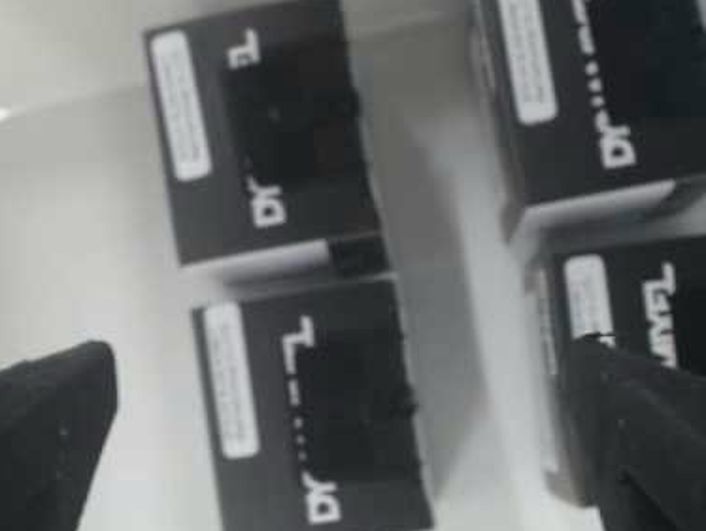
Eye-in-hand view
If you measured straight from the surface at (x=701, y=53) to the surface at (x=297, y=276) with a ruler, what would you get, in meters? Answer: 0.107 m
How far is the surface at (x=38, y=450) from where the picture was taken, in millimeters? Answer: 124 mm
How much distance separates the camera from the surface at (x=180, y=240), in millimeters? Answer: 280 mm
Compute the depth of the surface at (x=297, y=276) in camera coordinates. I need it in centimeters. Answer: 30.5 cm
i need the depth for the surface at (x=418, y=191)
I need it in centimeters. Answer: 33.2 cm
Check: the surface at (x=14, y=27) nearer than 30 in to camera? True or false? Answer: true
